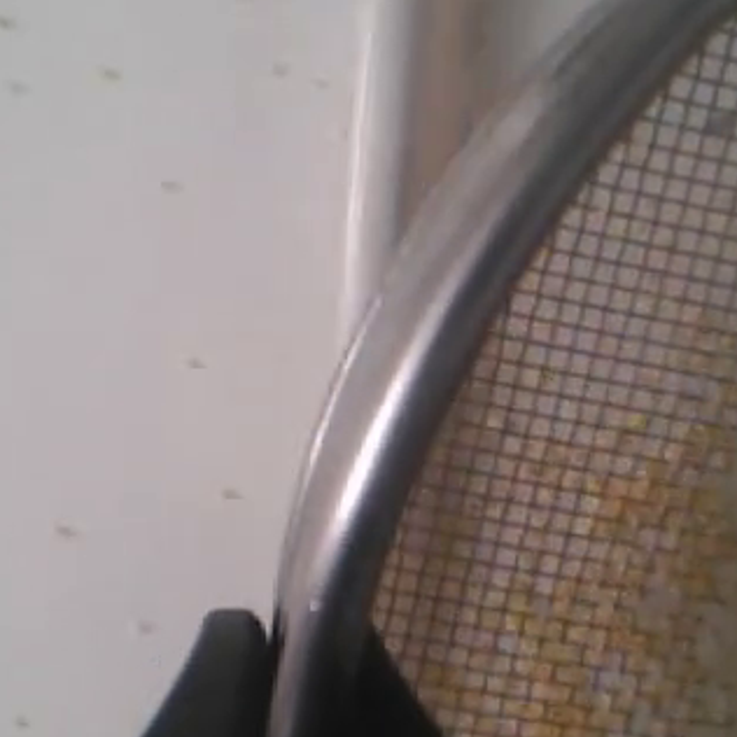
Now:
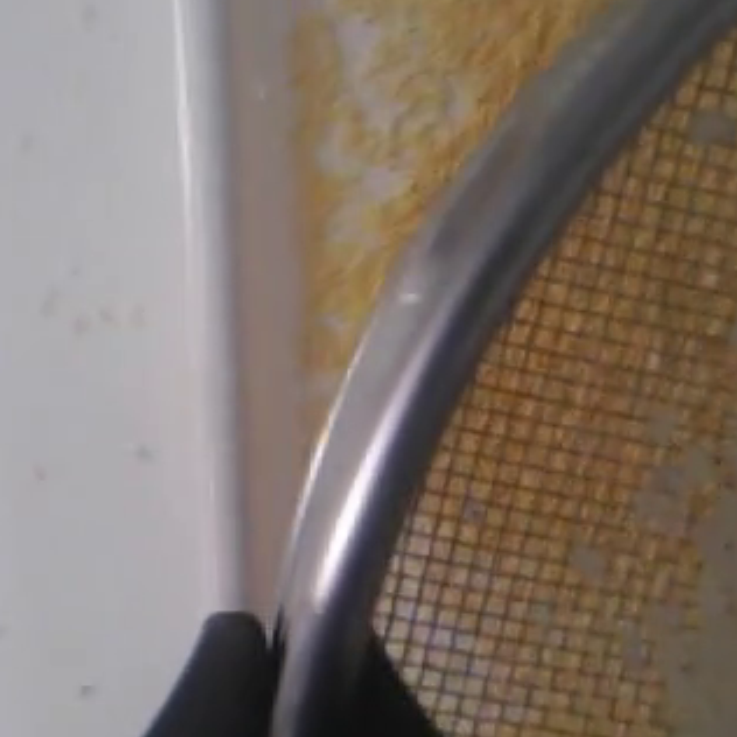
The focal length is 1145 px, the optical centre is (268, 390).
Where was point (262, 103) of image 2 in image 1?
hidden
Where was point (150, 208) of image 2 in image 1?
hidden
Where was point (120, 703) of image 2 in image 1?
out of view
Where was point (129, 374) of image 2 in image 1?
out of view
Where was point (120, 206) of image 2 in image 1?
hidden
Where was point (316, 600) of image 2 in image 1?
moved
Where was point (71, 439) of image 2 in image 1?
out of view
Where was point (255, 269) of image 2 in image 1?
out of view
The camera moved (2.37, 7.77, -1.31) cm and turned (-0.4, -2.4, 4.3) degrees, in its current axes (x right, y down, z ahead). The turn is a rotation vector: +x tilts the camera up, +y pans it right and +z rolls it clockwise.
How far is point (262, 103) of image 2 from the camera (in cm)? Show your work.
In image 1: hidden, so can't triangulate
Estimated depth ≈ 19.4 cm
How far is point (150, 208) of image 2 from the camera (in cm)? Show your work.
In image 1: hidden, so can't triangulate
Estimated depth ≈ 19.9 cm
